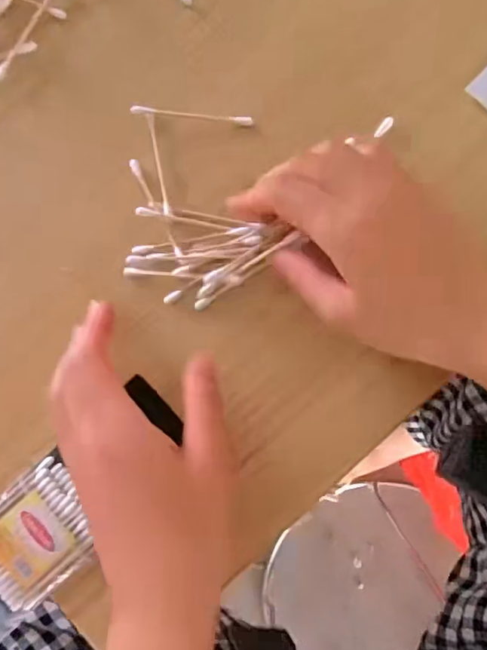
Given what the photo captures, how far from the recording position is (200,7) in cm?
33.9

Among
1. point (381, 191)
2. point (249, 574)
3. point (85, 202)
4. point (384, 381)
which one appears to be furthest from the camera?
point (249, 574)

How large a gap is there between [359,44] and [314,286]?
0.509 feet

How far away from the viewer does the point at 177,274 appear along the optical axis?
31.8cm

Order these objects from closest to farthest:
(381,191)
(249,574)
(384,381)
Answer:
(381,191), (384,381), (249,574)

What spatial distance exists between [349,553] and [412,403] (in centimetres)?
60.7

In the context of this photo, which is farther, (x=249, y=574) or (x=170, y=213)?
(x=249, y=574)

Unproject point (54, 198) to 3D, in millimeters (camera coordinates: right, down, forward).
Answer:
(-122, -81, 352)

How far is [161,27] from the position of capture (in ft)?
1.115

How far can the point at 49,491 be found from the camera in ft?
1.027

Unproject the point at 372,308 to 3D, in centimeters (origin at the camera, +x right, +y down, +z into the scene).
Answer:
(6.0, -0.7, 25.4)

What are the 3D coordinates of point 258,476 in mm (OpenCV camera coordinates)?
(9, 89, 314)

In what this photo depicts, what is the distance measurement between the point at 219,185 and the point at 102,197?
76mm

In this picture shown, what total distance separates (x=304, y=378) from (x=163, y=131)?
0.169 meters

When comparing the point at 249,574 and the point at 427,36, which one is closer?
the point at 427,36

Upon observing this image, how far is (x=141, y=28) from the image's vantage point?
341 mm

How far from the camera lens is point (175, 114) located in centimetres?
32.9

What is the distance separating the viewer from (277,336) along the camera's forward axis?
320mm

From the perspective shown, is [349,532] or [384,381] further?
[349,532]

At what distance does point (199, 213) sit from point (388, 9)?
16.0cm

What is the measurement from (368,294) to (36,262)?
220 mm

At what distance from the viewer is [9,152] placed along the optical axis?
1.154ft

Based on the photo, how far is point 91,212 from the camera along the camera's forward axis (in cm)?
34.4
